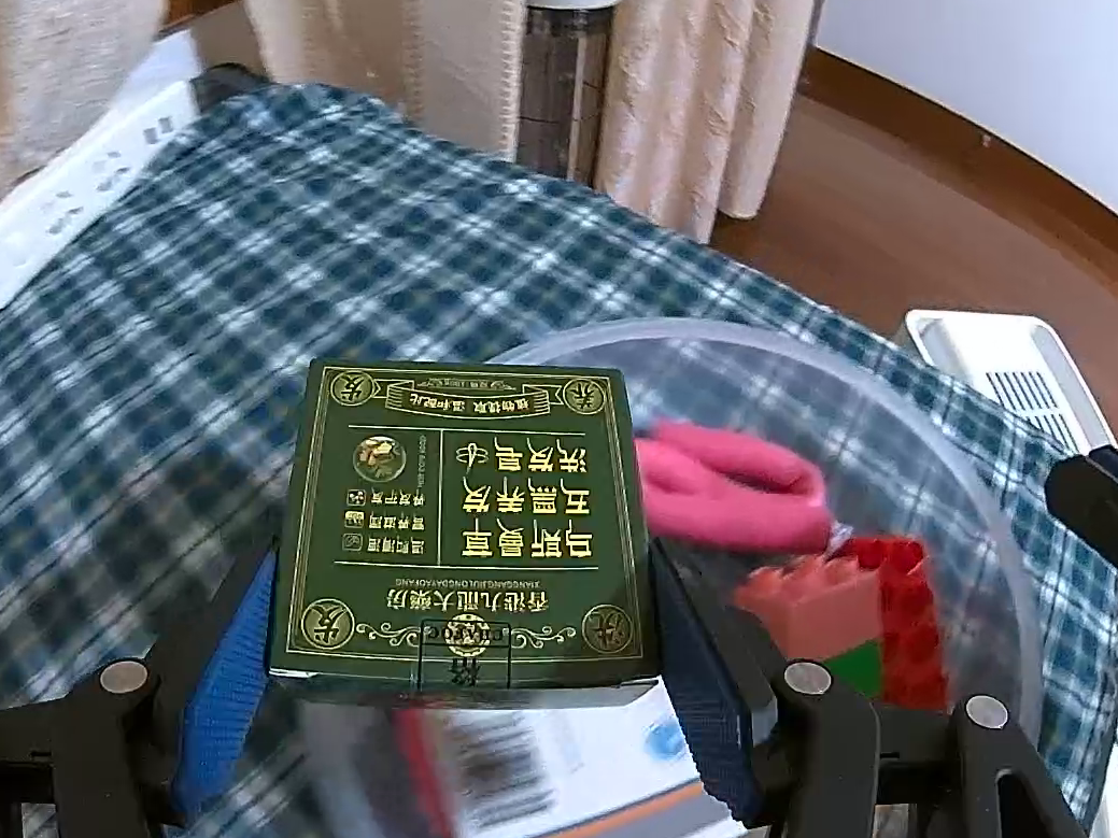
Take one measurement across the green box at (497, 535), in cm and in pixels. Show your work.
Real span ≈ 6.4 cm
Edge pixels: (285, 528), (646, 540)
Span in the image = √((646 - 285)² + (540 - 528)²) = 361 px
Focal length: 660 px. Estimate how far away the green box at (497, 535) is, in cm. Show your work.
Depth = focal length × real span / span in the image = 660 × 6.4 / 361 = 11.7 cm
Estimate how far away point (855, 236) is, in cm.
150.1
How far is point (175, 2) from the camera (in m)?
0.413
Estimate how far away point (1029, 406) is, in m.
0.390
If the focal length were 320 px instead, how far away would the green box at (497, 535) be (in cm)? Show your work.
Depth = focal length × real span / span in the image = 320 × 6.4 / 361 = 5.7 cm
